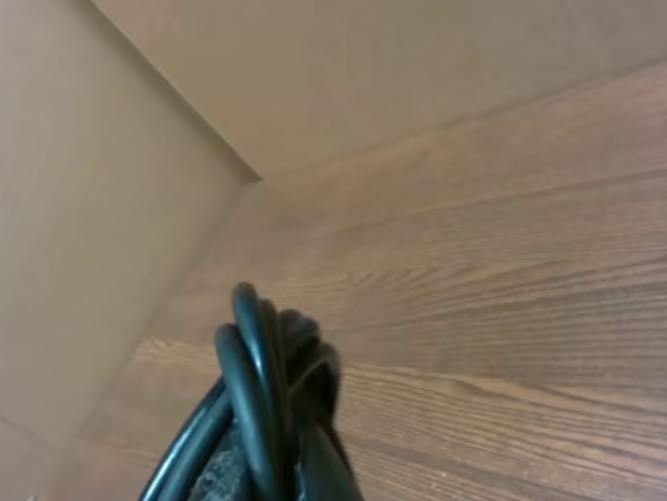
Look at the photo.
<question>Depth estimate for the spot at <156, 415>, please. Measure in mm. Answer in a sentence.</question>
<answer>The spot at <156, 415> has a depth from the camera of 792 millimetres.</answer>
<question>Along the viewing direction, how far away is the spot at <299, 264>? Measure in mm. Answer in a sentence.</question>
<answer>In this image, the depth of the spot at <299, 264> is roughly 804 millimetres.</answer>
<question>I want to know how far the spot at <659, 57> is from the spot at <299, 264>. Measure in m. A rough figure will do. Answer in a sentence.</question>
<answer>The spot at <659, 57> and the spot at <299, 264> are 0.48 metres apart.</answer>
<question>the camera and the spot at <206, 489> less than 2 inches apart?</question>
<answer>No.</answer>
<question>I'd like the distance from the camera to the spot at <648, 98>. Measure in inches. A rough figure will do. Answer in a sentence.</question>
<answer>The depth of the spot at <648, 98> is 22 inches.</answer>
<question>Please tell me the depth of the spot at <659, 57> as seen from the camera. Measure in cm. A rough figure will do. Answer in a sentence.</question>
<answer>The spot at <659, 57> sits 60 centimetres from the camera.</answer>
